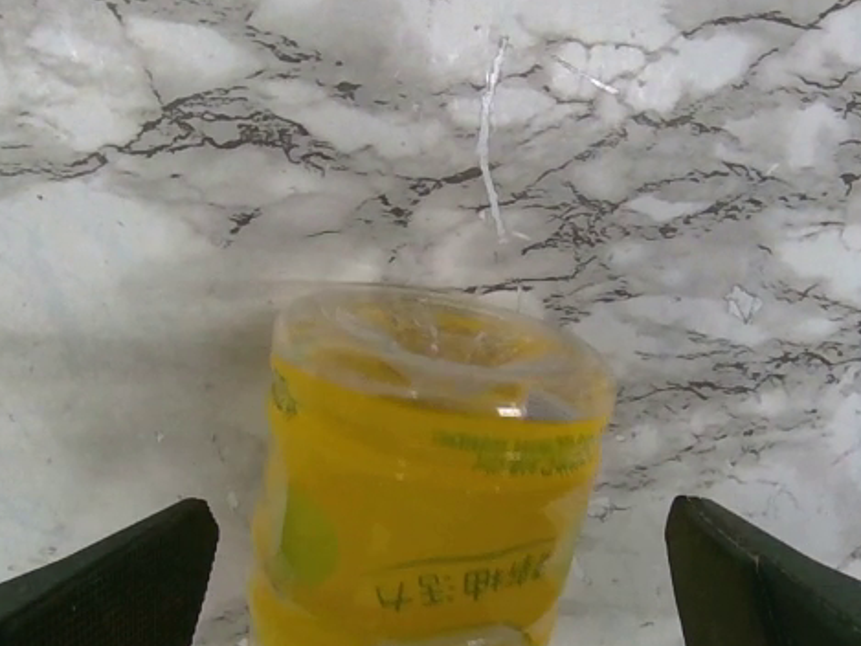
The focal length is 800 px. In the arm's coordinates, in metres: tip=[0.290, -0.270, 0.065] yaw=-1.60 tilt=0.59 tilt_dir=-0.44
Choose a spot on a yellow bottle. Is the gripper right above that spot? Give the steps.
Yellow bottle: pixel (439, 397)
Spot straight below the gripper: (438, 514)
Error right in the image ≈ 0.001 m
Error up in the image ≈ 0.023 m
Image right, in the arm's axes = (cos(yaw), sin(yaw)) = (cos(-1.60), sin(-1.60)) = (-0.029, -1.000)
Image up, in the arm's axes = (-sin(yaw), cos(yaw)) = (1.000, -0.029)
Move = error right · image right + error up · image up = 0.001 · (-0.029, -1.000) + 0.023 · (1.000, -0.029) = (0.023, -0.002) m
Goal = tip + move = (0.290, -0.270) + (0.023, -0.002) = (0.313, -0.272) m
Distance to move = √(0.023² + (-0.002)²) = 0.023 m
Lined up (within 0.02 m)? 0.023 ≥ 0.02, so no
